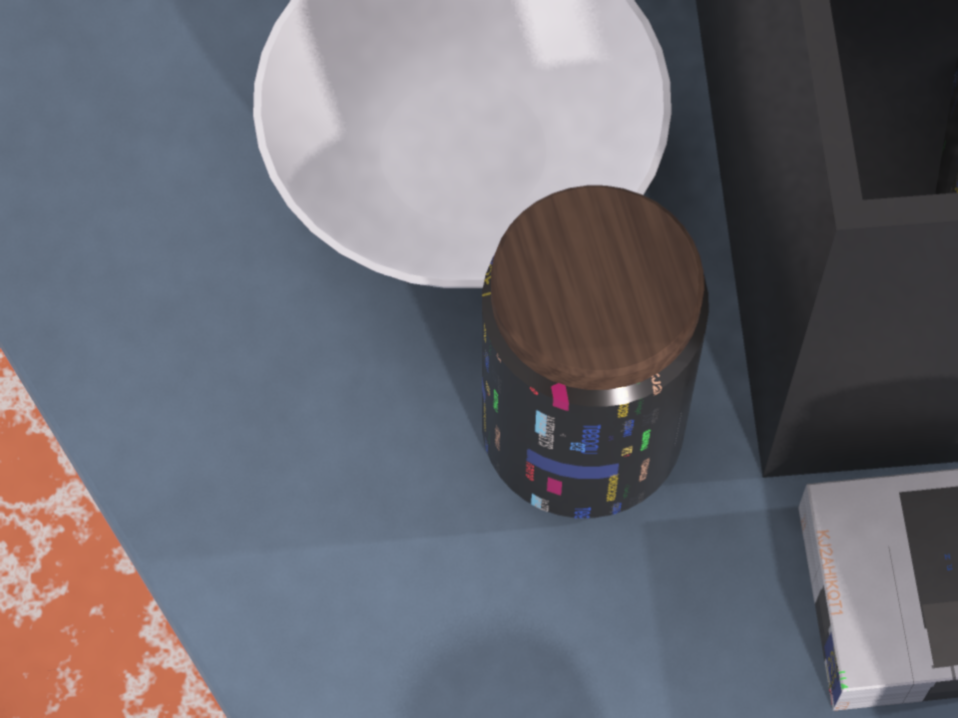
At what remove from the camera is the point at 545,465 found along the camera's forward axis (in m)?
0.91

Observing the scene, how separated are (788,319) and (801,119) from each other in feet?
0.29

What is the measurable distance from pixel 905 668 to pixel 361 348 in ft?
0.83

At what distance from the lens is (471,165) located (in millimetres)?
1020

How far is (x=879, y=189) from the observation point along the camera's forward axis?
1.02m

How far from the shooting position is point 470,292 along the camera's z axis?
100.1cm

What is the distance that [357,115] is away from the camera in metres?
1.03

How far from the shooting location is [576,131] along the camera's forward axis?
1.02m

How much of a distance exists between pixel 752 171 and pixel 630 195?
8.8cm

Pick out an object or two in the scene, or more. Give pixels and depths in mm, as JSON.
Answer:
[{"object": "jar", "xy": [590, 349], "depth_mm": 837}]

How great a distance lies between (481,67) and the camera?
103.8cm

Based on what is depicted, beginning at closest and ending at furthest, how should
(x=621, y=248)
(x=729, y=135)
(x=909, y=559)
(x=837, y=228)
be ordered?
(x=837, y=228)
(x=621, y=248)
(x=909, y=559)
(x=729, y=135)

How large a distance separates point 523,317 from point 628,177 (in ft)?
0.54

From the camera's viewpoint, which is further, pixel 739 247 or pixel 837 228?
pixel 739 247

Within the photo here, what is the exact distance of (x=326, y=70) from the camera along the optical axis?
3.347 ft

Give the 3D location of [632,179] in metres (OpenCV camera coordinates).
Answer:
(0.062, -0.073, 0.984)

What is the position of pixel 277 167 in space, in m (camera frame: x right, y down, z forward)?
(-0.080, -0.077, 0.975)

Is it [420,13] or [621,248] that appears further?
[420,13]
